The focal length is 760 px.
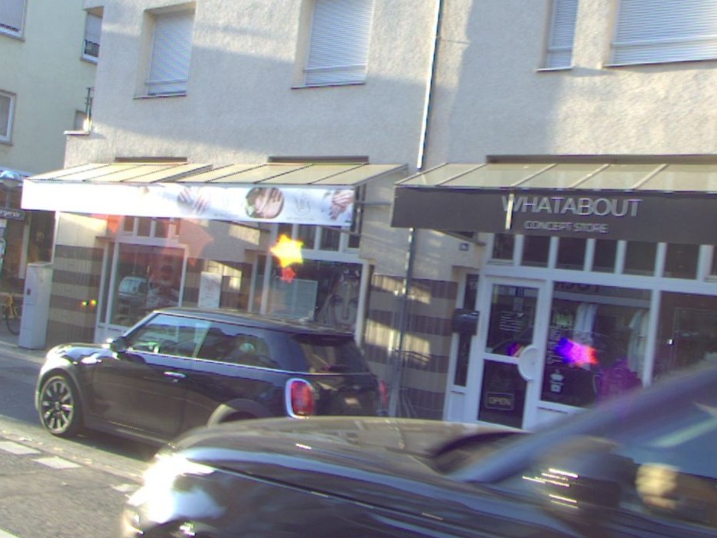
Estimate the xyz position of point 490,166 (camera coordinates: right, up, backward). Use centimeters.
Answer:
(181, 134, -1036)

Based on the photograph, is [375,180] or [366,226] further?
[366,226]

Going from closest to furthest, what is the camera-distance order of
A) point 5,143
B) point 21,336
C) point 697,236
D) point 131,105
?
point 697,236, point 131,105, point 21,336, point 5,143

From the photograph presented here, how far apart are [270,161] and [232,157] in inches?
34.4

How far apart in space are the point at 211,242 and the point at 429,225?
5.29m

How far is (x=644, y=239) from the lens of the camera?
306 inches

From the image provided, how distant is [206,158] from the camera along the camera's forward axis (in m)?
13.6

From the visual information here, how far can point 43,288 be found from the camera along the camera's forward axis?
1504 cm

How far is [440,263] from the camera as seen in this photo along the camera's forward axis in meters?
10.6

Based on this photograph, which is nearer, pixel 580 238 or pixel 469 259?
pixel 580 238

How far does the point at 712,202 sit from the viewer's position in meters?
7.42

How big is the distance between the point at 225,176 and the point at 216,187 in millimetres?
1896

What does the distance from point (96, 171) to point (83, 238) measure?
1.45 m

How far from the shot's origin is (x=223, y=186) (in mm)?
11415

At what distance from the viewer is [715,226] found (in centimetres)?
739

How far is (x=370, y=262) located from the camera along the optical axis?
11652 mm

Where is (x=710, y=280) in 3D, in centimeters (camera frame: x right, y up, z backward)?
(422, -13, -884)

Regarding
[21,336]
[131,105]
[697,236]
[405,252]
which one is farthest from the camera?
[21,336]

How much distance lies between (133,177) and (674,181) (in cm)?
1010

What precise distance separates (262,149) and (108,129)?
4.16 metres

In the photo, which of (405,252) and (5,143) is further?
(5,143)

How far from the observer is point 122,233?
15.2 meters

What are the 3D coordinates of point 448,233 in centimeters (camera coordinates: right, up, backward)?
(113, 43, -944)
